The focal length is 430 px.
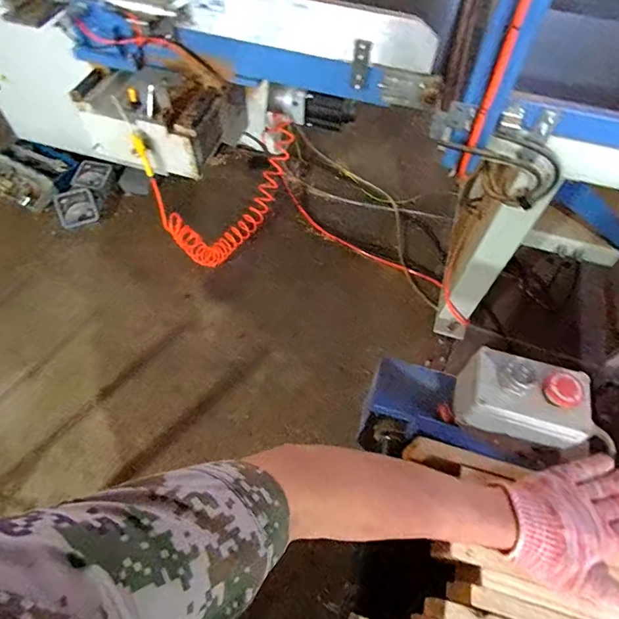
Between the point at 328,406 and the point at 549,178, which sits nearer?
the point at 549,178

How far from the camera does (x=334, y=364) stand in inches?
63.61

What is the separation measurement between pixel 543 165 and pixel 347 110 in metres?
0.645

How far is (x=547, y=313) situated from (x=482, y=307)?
23.6 centimetres

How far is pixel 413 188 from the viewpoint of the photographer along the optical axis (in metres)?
2.019

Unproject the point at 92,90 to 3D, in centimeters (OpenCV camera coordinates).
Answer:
(-62.5, -63.2, 125.0)

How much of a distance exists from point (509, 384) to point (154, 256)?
1.664 meters

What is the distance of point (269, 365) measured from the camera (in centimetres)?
159.7

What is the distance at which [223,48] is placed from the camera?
1174 mm

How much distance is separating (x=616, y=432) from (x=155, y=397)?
1602 mm

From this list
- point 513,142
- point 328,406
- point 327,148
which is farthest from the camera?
point 327,148

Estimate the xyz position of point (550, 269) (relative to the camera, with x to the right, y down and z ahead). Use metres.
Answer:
(0.911, -0.152, 1.634)

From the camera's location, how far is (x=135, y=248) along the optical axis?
186.1 centimetres

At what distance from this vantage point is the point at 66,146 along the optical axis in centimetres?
220.2

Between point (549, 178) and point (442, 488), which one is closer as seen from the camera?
point (442, 488)

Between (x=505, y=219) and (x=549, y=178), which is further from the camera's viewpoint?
(x=505, y=219)

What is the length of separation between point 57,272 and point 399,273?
1.391 m

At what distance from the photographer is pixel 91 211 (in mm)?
1866

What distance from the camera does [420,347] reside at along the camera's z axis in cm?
167.6

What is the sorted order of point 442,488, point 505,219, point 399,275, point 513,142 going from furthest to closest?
1. point 399,275
2. point 505,219
3. point 513,142
4. point 442,488

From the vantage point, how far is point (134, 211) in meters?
1.927

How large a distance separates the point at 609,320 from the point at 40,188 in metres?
2.358

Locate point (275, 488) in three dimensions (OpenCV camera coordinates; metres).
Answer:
(-0.025, 0.131, 0.317)
